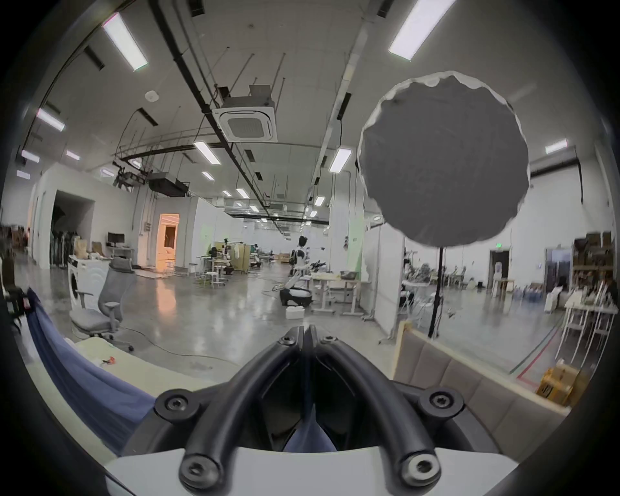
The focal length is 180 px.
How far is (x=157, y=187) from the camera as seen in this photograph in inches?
193.79

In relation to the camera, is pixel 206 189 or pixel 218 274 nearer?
pixel 218 274

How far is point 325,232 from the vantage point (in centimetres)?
663.0

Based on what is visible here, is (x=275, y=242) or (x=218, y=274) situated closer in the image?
(x=218, y=274)

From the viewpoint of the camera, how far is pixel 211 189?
259.73 inches

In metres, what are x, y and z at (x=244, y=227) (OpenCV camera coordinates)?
(-2.577, -0.811, 6.907)

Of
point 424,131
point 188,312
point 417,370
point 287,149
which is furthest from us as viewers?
point 287,149

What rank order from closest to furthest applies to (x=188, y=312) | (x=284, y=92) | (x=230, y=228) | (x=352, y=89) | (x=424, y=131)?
(x=424, y=131) < (x=188, y=312) < (x=352, y=89) < (x=284, y=92) < (x=230, y=228)

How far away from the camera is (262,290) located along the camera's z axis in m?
5.045

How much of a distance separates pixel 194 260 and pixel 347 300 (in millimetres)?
5363

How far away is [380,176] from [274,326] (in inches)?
104.66

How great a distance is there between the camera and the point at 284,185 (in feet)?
24.764

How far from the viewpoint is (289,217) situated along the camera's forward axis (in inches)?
278.53

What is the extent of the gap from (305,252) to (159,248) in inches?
228.64

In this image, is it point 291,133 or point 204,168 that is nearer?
point 291,133

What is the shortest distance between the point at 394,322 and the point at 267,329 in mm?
1863

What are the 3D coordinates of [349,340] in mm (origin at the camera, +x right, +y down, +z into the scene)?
(540, 1286, 2314)

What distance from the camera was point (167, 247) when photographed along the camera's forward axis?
5.643 meters

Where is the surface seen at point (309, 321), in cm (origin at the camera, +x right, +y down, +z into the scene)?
(-1.0, 128.1, 304.5)

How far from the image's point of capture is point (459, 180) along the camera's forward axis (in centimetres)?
56.2

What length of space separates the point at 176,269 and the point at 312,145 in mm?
6622

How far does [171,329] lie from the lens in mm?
1910

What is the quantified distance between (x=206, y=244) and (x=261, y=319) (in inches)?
190.02
